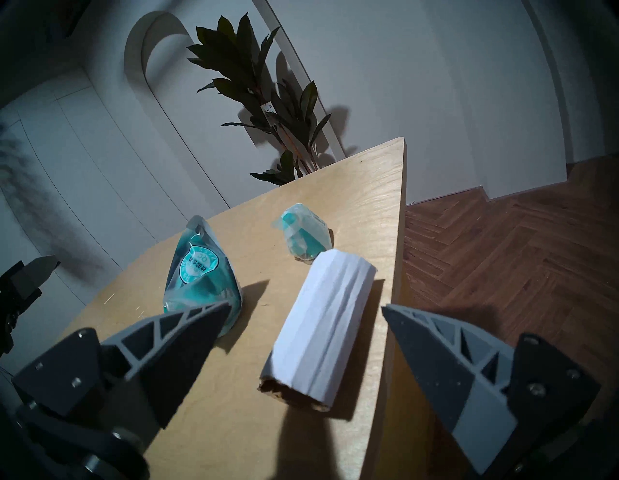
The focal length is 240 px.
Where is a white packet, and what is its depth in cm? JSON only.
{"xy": [322, 331], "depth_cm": 12.6}
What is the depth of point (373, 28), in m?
1.123
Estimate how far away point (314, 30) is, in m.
1.231
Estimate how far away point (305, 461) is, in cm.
9.7
